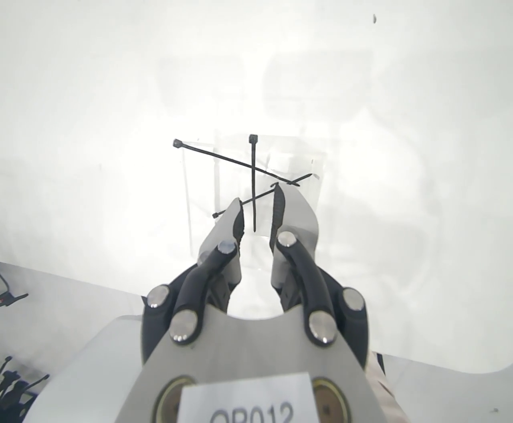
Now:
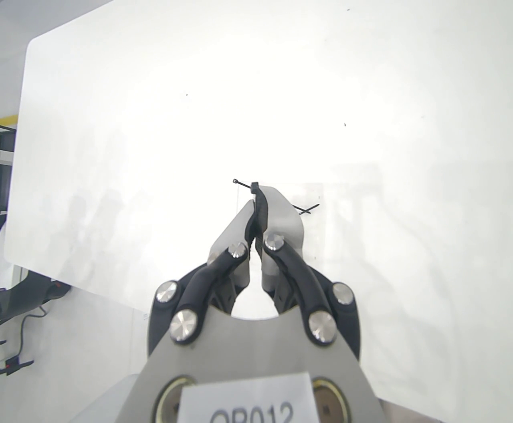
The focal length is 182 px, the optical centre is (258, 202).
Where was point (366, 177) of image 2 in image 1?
[388, 131]
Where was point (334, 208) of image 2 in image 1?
[331, 177]
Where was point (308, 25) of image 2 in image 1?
out of view
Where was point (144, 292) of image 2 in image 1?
[96, 269]
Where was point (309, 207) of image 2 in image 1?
[297, 177]
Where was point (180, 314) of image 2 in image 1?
on the gripper
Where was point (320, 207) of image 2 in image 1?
[313, 178]
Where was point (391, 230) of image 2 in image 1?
[401, 208]
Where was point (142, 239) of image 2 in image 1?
[67, 212]
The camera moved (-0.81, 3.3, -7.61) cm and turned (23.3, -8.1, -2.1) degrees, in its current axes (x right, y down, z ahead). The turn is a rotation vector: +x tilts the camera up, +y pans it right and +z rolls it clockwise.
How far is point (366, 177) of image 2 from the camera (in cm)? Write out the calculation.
Match in image 1: (388, 131)
Lens distortion: small
Corrected for the turn = (388, 131) rotated by (-23.3, 8.1, 2.1) degrees = (422, 210)
Parallax in x = 422 - 366 = 56 px
Pixels from centre = 422 - 258 = 164 px
Depth = (focal length * move right - pixels from centre * move ahead) / parallax = (182 * (-0.81) - 164 * (-7.61)) / 56 = (-147.42 - (-1248.04)) / 56 = 1100.62 / 56 = 19.7 cm
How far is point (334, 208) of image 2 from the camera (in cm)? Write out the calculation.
Match in image 1: (331, 177)
Lens distortion: small
Corrected for the turn = (331, 177) rotated by (-23.3, 8.1, 2.1) degrees = (366, 257)
Parallax in y = 257 - 208 = 49 px
Pixels from centre = 257 - 202 = 55 px
Depth = (focal length * move down - pixels from centre * move ahead) / parallax = (182 * 3.3 - 55 * (-7.61)) / 49 = (600.6 - (-418.55)) / 49 = 1019.15 / 49 = 20.8 cm
